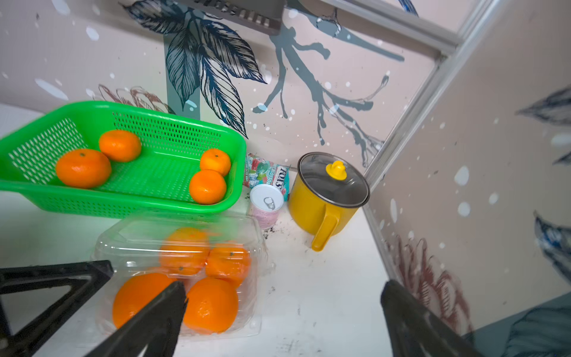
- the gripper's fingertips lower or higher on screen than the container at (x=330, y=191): Lower.
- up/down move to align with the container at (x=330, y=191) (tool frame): Down: 12.1 cm.
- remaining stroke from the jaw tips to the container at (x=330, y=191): 29.2 cm.
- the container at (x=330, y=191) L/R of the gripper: Right.
